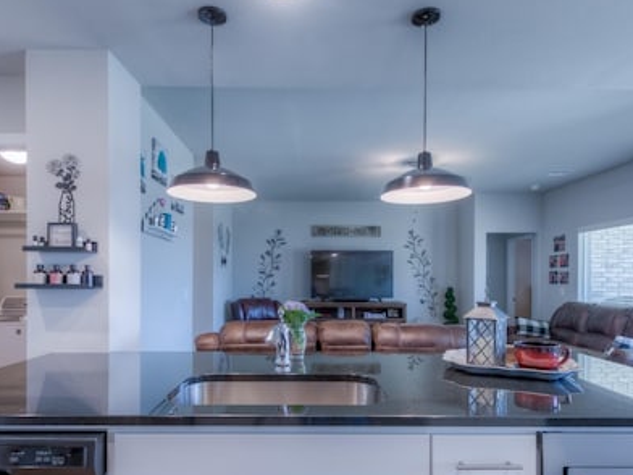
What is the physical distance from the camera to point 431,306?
7.53 m

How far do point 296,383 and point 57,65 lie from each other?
1999 mm

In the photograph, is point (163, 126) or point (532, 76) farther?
point (163, 126)

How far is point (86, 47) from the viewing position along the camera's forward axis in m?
2.27

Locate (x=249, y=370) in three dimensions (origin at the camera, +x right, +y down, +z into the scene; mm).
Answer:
(-261, 516, 1652)

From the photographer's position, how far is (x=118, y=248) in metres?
2.37

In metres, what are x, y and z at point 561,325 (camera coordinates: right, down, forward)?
(3.06, 1.13, 5.57)

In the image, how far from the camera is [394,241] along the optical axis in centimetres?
760

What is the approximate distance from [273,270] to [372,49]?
217 inches

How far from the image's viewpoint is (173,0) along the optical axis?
189cm

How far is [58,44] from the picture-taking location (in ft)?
7.33

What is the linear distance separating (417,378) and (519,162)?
14.1 feet

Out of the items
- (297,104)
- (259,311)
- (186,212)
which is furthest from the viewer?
(259,311)

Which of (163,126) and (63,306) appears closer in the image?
(63,306)

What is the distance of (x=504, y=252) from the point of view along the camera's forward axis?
786 centimetres

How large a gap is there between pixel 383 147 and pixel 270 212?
133 inches

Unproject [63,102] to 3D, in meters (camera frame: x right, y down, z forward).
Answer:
(-1.29, -0.68, 2.28)

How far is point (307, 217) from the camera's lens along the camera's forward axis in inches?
299

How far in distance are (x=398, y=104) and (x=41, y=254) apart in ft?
8.49

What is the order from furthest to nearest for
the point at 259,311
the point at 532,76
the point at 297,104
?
the point at 259,311, the point at 297,104, the point at 532,76

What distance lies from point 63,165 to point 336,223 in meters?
5.59

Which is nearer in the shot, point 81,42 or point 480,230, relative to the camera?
point 81,42

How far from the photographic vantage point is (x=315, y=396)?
1.66 meters
